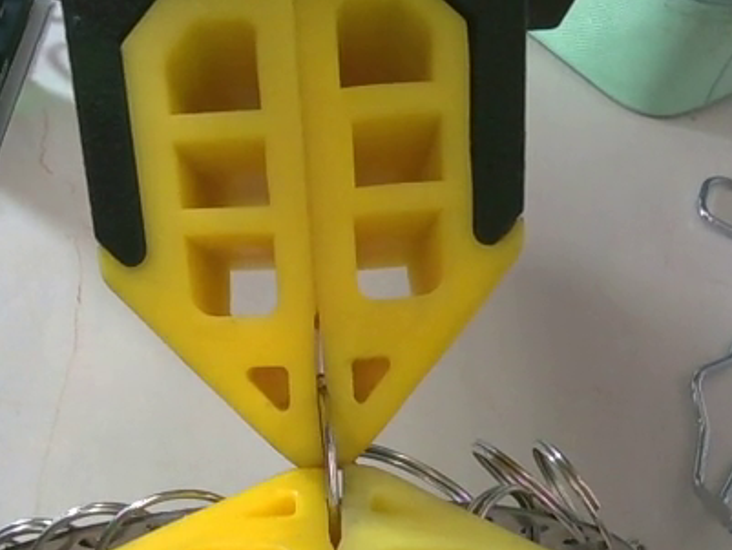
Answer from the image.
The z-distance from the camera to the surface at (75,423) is 26.7 cm.
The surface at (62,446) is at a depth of 26.1 cm.
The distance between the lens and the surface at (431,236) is 9.0 cm.
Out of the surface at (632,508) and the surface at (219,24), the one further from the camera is the surface at (632,508).
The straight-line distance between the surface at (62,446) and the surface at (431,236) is 22.0 cm.
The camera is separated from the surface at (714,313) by 36.0 cm.
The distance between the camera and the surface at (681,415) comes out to 32.0 cm.
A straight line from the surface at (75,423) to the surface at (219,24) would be 22.5 cm long.
